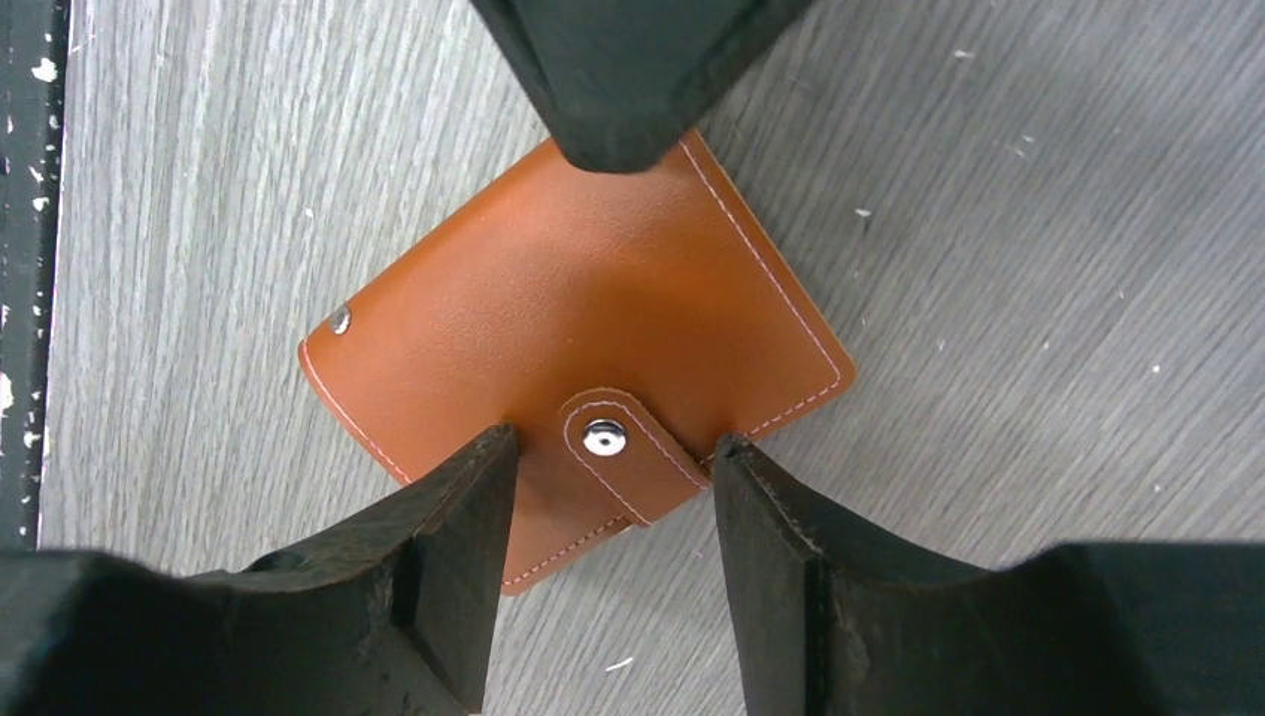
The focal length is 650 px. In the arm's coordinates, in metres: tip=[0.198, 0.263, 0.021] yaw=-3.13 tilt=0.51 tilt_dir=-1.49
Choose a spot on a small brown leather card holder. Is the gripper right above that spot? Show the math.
Small brown leather card holder: at (594, 316)
Where the gripper would land: (611, 444)
Error right in the picture ≈ -0.004 m
Error up in the picture ≈ 0.031 m
Picture right, in the arm's axes = (cos(yaw), sin(yaw)) = (cos(-3.13), sin(-3.13)) = (-1.000, -0.012)
Picture up, in the arm's axes = (-sin(yaw), cos(yaw)) = (0.012, -1.000)
Move = error right × picture right + error up × picture up = -0.004 × (-1.000, -0.012) + 0.031 × (0.012, -1.000) = (0.004, -0.031) m
Target = tip + move = (0.198, 0.263) + (0.004, -0.031) = (0.202, 0.232) m
Distance to move = √(0.004² + (-0.031)²) = 0.031 m
Lined up (within 0.02 m)? 0.031 ≥ 0.02, so no
